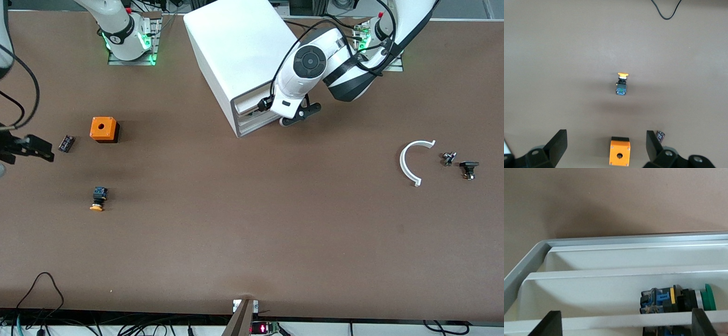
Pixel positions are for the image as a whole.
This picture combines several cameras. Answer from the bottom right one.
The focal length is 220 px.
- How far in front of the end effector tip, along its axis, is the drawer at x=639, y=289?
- 0.079 m or so.
